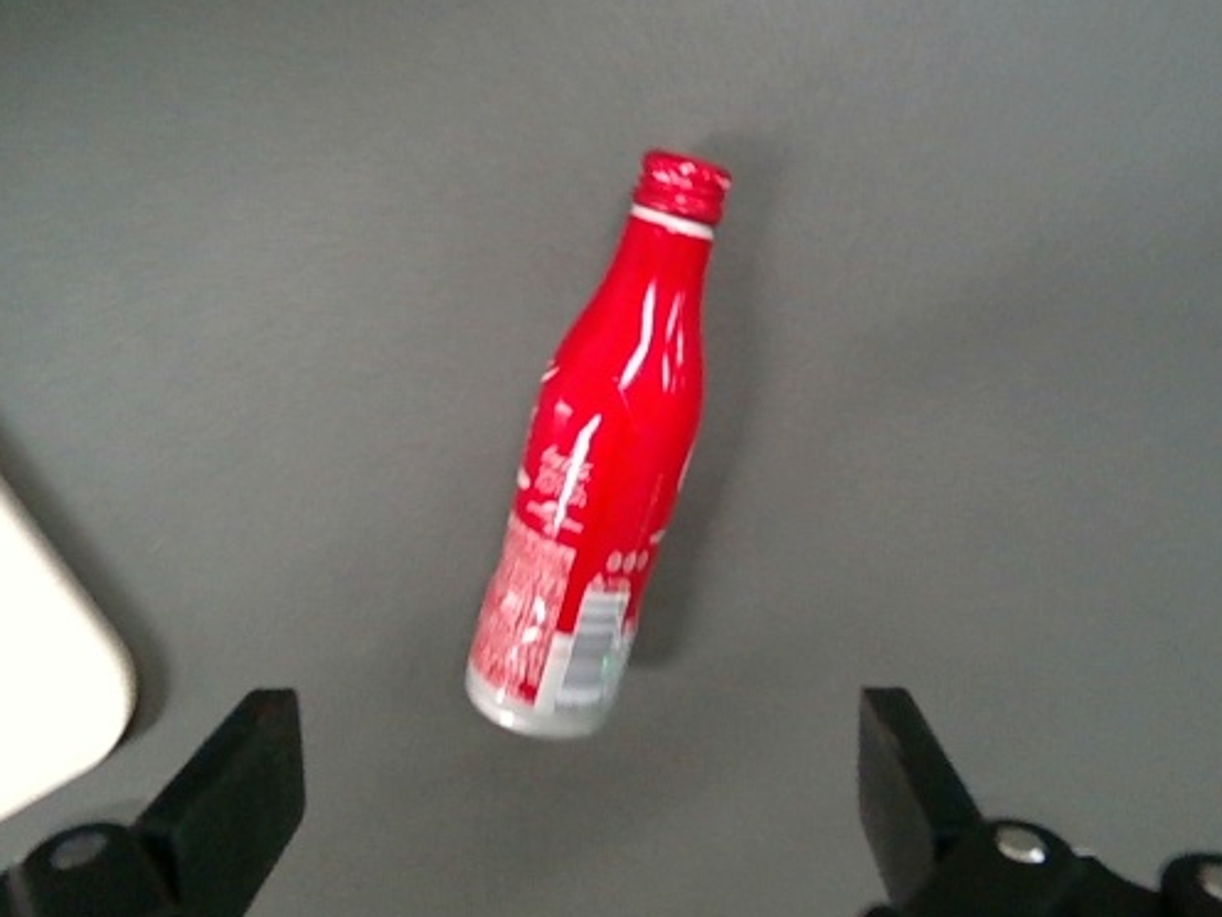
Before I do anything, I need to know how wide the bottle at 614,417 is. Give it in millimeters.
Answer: It measures about 48mm.
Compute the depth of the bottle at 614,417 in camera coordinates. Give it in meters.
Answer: 0.266m or so.
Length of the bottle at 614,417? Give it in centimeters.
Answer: Around 17.4cm, longest side.
